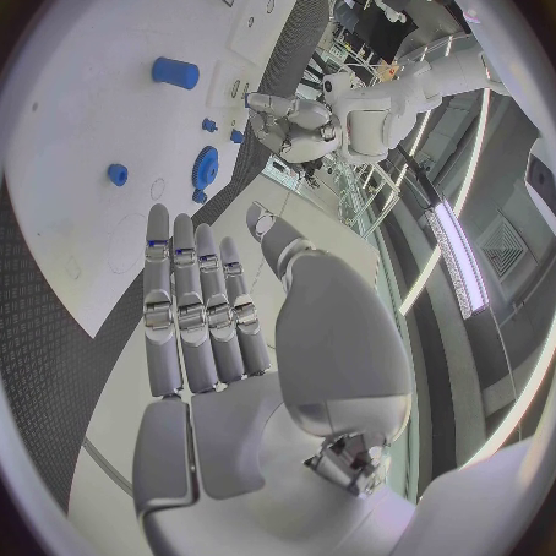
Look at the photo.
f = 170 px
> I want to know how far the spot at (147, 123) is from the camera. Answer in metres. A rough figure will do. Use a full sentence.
The distance from the camera to the spot at (147, 123) is 0.10 metres.
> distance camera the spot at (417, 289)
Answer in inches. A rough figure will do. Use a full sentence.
Measured from the camera, the spot at (417, 289) is 50 inches away.
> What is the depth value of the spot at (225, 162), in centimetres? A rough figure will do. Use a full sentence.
The spot at (225, 162) lies at roughly 33 centimetres from the camera.
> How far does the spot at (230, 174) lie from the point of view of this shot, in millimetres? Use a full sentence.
The range from the camera to the spot at (230, 174) is 400 millimetres.
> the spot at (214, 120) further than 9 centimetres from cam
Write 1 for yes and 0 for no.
1
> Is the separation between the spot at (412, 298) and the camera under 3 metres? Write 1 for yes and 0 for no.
1
